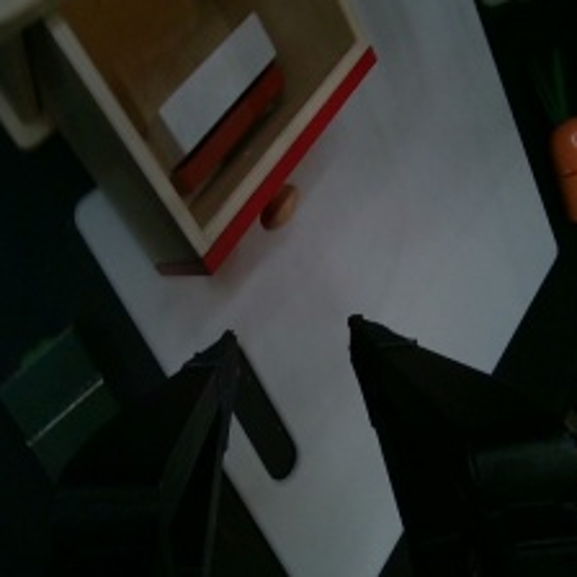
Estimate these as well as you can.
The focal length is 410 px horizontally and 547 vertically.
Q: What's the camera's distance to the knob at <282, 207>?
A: It's roughly 21.2 centimetres from the lens.
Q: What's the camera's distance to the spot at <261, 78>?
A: It's roughly 22.3 centimetres from the lens.
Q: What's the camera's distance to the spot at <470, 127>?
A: It's roughly 35.7 centimetres from the lens.
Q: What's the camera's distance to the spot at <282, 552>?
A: It's roughly 27.1 centimetres from the lens.
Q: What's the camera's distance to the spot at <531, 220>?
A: It's roughly 39.8 centimetres from the lens.
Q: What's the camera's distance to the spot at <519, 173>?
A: It's roughly 38.9 centimetres from the lens.
